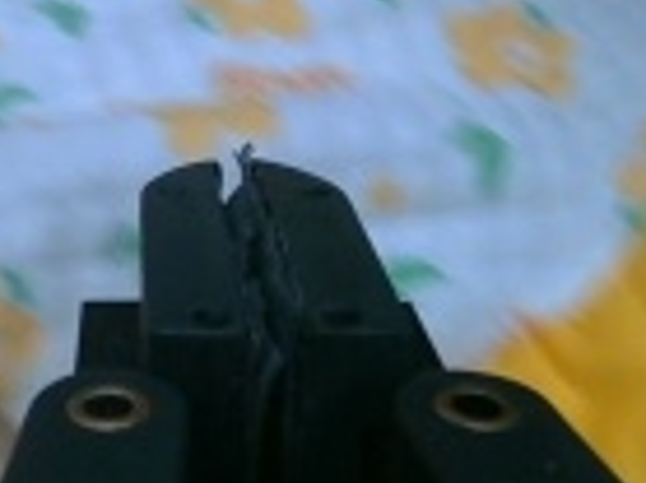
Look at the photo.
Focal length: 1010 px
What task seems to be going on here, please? Possibly handling fabric
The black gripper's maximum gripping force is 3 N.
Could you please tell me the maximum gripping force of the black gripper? The black gripper's maximum gripping force is 3 N.
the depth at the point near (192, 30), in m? Along the camera's viewing axis, the point near (192, 30) is 0.229 metres out.
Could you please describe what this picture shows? A black two-fingered gripper is seen in front of a blurry, pale surface patterned with orange flowers and green leaves, with a bright yellow area at the right.
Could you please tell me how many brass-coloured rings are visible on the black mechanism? Two rings
